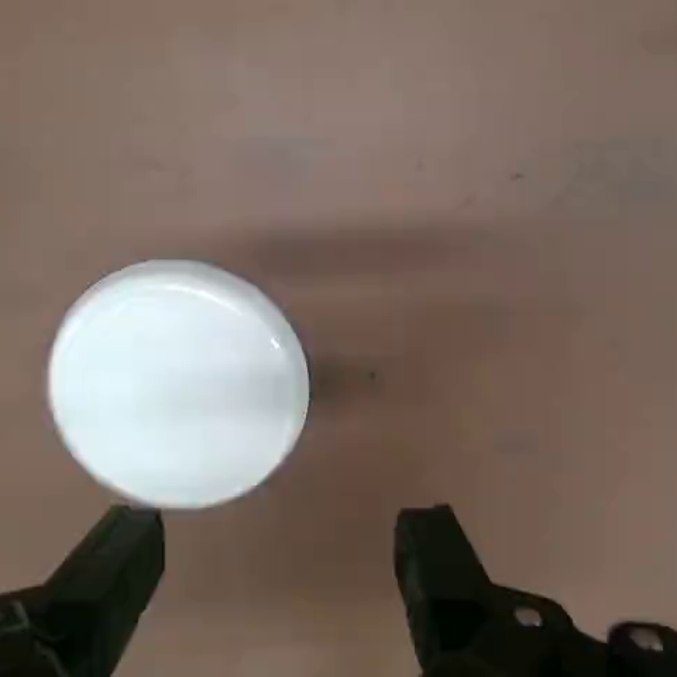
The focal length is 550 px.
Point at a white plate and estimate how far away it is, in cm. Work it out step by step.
Position in the image: (179, 381)
Endpoints: (48, 384), (308, 384)
Size in the image = 308 - 48 = 260 px
Physical size ≈ 17.7 cm
Distance = focal length * physical size / size in the image = 550 * 17.7 / 260 = 37.4 cm
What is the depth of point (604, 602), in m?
0.45
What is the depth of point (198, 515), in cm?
42.6
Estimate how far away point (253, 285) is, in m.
0.37
